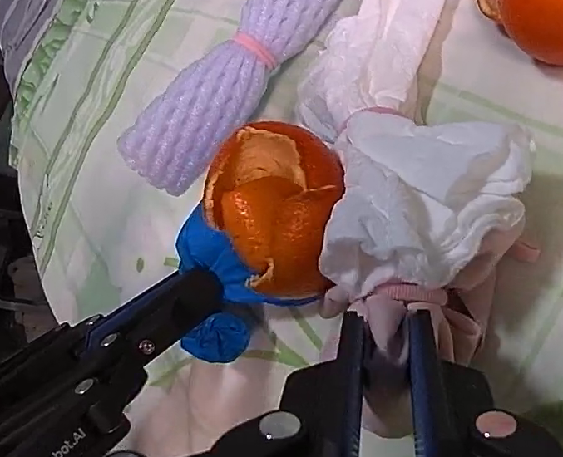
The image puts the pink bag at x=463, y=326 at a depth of 13 cm.
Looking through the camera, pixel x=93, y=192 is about 37 cm away.
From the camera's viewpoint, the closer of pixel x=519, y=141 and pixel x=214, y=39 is pixel x=519, y=141.
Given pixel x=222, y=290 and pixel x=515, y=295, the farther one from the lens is pixel x=222, y=290.
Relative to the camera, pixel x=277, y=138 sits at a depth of 16 cm.
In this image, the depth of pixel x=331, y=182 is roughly 15 cm.
